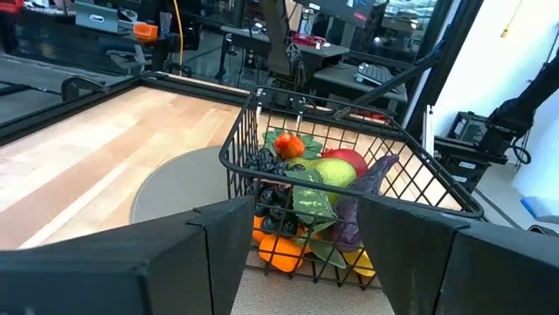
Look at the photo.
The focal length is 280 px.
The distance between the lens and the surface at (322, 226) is 26.2 cm.
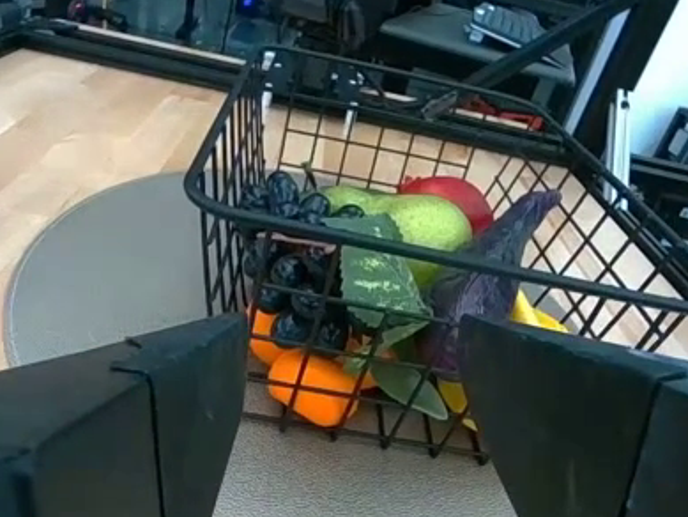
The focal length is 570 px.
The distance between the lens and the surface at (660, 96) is 203.8 cm.
